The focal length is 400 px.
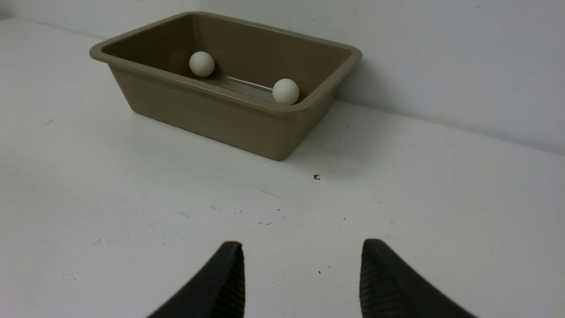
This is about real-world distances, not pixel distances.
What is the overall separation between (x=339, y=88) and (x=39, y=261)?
1.527 feet

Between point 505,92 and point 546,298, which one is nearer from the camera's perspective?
point 546,298

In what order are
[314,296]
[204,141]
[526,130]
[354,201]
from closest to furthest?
1. [314,296]
2. [354,201]
3. [204,141]
4. [526,130]

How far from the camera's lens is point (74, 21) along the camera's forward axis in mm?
806

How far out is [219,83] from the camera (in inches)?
26.35

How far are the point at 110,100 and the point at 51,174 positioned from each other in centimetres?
18.2

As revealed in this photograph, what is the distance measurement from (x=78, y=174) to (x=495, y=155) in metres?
0.521

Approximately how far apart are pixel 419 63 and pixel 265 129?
0.863 ft

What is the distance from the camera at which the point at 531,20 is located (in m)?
0.486

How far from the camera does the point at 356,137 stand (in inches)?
21.86

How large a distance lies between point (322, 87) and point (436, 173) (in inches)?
7.04

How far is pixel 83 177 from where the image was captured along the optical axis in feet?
1.478

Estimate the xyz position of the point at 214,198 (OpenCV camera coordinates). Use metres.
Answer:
(-0.083, 0.036, 0.435)

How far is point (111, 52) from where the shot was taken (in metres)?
0.535

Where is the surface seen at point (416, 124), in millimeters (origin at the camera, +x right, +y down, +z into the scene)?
(187, -62, 596)

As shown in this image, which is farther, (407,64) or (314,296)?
(407,64)

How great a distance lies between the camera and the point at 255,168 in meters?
0.485

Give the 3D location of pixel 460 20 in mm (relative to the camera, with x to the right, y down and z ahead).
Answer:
(219, -188, 520)

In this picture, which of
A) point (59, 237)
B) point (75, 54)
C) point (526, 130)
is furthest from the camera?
point (75, 54)

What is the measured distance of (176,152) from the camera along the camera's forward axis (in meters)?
0.501

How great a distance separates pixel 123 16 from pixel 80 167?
1.310 ft

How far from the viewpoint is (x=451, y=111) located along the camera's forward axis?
59.1 cm

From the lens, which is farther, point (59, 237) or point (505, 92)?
point (505, 92)
